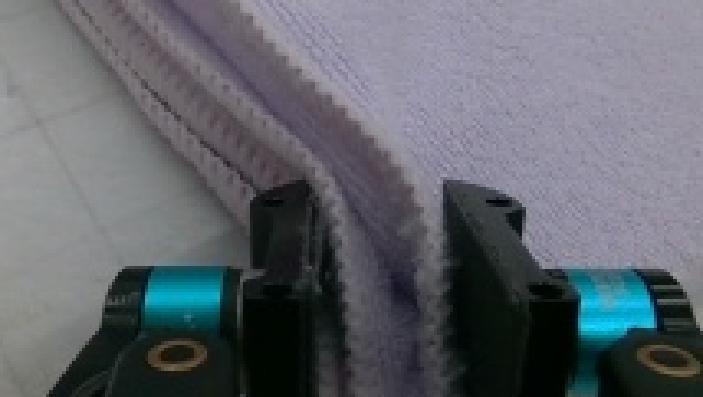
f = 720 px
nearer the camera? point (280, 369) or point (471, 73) Point (280, 369).
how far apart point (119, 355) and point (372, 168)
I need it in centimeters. 4.1 centimeters.
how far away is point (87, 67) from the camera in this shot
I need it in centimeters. 11.9 centimeters.
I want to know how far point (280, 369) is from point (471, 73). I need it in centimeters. 8.0 centimeters.
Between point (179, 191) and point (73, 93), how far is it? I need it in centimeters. 2.9 centimeters.
